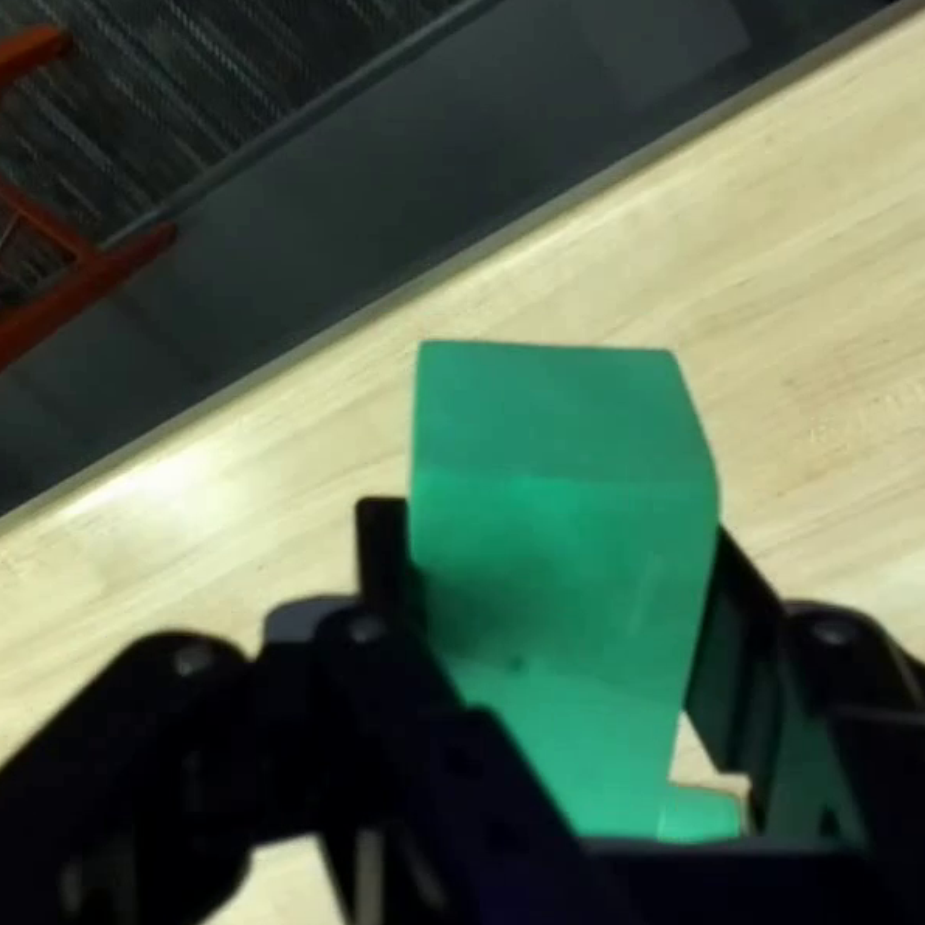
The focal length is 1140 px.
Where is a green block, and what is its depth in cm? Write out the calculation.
Position in the image: (561, 508)
Edge pixels: (425, 584), (704, 597)
Size in the image = √((704 − 425)² + (597 − 584)²) = 279 px
Actual size ≈ 3.5 cm
Depth = focal length × actual size / size in the image = 1140 × 3.5 / 279 = 14.3 cm
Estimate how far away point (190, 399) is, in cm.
158.3
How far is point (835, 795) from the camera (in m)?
0.101
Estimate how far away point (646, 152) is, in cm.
47.0
